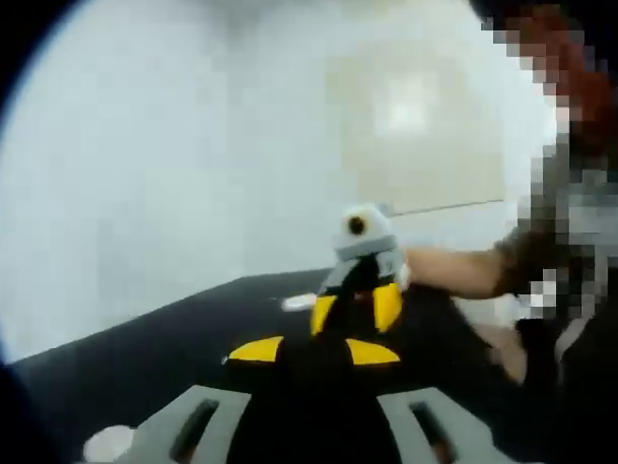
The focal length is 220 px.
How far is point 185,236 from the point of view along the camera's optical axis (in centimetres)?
62.8

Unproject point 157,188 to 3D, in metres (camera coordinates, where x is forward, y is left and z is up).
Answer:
(0.533, 0.465, 0.138)

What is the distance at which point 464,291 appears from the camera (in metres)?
0.27

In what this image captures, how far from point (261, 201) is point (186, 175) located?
0.31m

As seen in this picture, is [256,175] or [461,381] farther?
[256,175]

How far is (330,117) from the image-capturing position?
72.3 cm

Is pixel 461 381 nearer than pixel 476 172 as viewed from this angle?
Yes

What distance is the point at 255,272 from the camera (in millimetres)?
855

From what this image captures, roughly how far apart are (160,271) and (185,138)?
46.8 centimetres

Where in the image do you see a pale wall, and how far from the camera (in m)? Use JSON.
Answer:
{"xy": [187, 142], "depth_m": 0.643}

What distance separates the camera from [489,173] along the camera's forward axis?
21.48 inches

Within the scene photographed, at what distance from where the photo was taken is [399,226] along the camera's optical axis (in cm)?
67.7

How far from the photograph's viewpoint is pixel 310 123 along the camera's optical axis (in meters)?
0.75

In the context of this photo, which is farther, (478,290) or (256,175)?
(256,175)

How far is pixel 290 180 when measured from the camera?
30.91 inches

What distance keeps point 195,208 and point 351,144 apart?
0.59 m

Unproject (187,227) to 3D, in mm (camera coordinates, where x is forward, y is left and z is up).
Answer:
(642, 410, 17)

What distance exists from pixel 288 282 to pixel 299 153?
466mm
